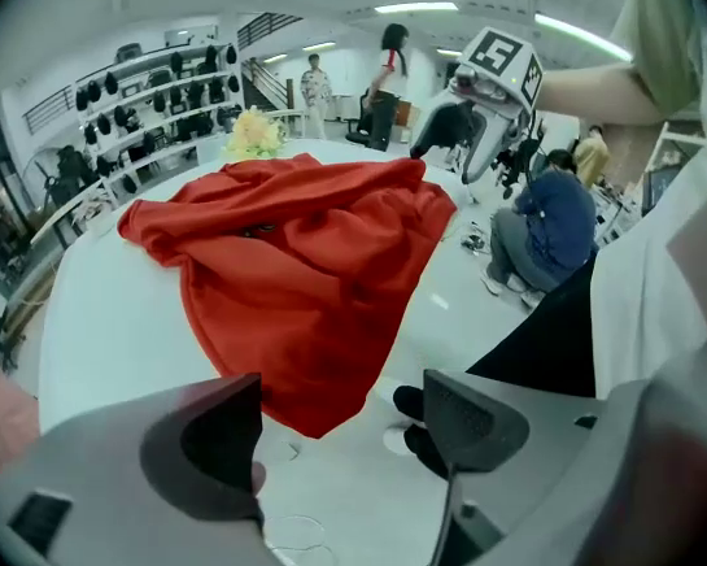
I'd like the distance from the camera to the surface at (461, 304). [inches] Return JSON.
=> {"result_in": 45.1}
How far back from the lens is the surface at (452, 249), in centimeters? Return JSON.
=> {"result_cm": 146.5}
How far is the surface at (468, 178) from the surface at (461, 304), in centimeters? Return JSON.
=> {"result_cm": 113.1}
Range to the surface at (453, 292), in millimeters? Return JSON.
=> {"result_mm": 1203}
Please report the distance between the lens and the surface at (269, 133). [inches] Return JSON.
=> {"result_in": 15.6}
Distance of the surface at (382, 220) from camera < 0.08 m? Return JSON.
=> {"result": false}
